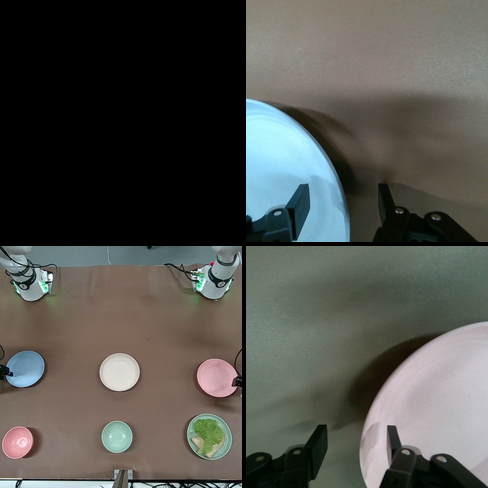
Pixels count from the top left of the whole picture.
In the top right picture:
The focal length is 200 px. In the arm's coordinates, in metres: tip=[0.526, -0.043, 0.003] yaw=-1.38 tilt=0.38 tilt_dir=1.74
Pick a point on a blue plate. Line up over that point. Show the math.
Blue plate: pixel (254, 161)
Going straight down, the gripper lands at: (349, 186)
Gap right in the image: about -0.106 m
Gap up in the image: about 0.014 m
Image right, in the arm's axes = (cos(yaw), sin(yaw)) = (cos(-1.38), sin(-1.38)) = (0.190, -0.982)
Image up, in the arm's axes = (-sin(yaw), cos(yaw)) = (0.982, 0.190)
Move = gap right * image right + gap up * image up = -0.106 * (0.190, -0.982) + 0.014 * (0.982, 0.190) = (-0.006, 0.107) m
New position = tip + move = (0.526, -0.043) + (-0.006, 0.107) = (0.520, 0.064) m
Distance to move = sqrt((-0.006)^2 + 0.107^2) = 0.107 m
Lined up before moving (within 0.02 m)? 0.107 >= 0.02, so no
